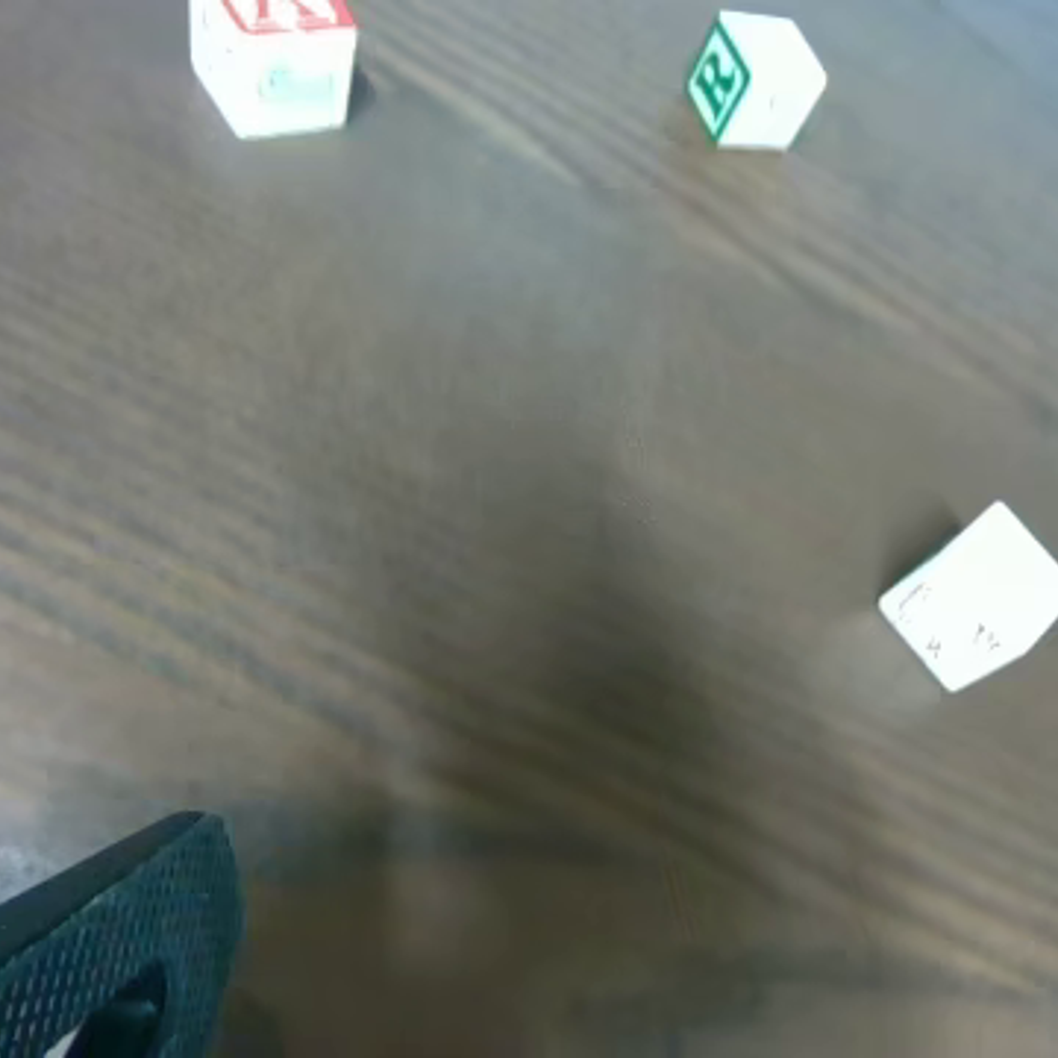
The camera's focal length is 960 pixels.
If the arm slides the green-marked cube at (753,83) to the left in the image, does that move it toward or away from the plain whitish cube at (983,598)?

Away from

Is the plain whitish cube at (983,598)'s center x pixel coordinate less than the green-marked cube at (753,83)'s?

No

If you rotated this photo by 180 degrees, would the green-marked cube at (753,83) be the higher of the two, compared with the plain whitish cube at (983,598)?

No

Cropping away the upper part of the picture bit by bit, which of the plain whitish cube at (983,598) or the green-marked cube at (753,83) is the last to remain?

The plain whitish cube

